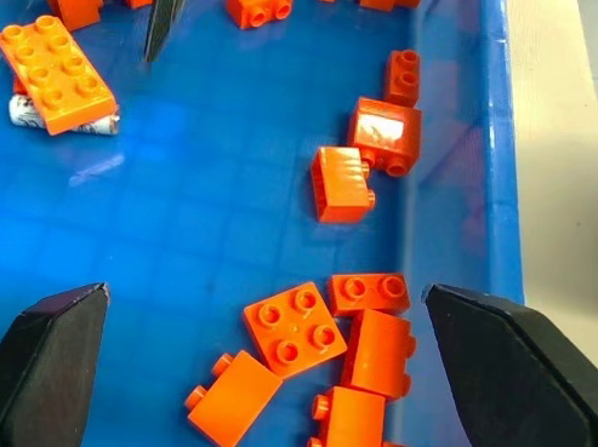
Q1. gripper aperture needed for the flat orange eight-stud plastic brick? Give it in mm. A rough figure will do.
A1. 29 mm

